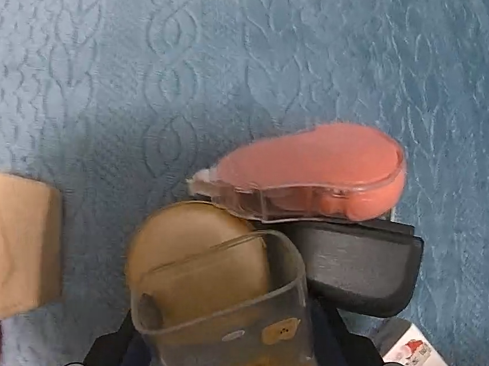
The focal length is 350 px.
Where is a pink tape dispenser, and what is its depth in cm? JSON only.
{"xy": [315, 175], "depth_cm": 11.7}
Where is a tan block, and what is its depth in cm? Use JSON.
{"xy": [9, 245], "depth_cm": 11.5}
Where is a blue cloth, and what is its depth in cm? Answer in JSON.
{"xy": [230, 5], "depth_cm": 14.9}
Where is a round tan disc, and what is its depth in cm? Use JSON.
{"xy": [183, 245], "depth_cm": 12.5}
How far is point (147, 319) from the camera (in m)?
0.105
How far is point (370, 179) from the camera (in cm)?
11.2
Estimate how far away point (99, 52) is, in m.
0.144
